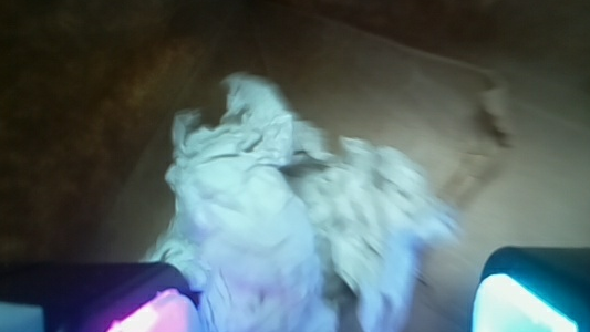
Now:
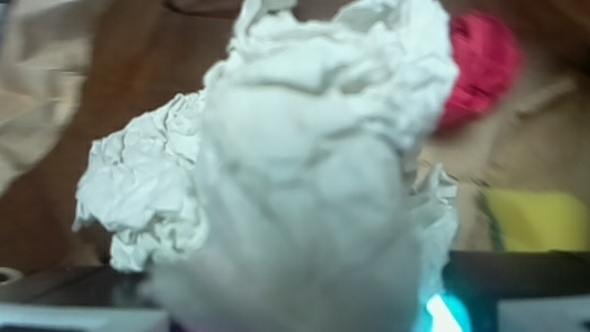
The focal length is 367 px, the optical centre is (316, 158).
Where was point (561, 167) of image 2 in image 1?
out of view
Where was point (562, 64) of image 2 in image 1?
out of view
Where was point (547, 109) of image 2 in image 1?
out of view
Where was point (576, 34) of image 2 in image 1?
out of view
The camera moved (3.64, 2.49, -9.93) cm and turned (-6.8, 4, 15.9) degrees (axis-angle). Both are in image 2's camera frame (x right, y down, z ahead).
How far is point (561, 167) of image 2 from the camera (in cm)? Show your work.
In image 1: out of view, so can't triangulate
Estimated depth ~ 18.0 cm
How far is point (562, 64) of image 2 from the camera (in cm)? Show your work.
In image 1: out of view, so can't triangulate
Estimated depth ~ 18.5 cm
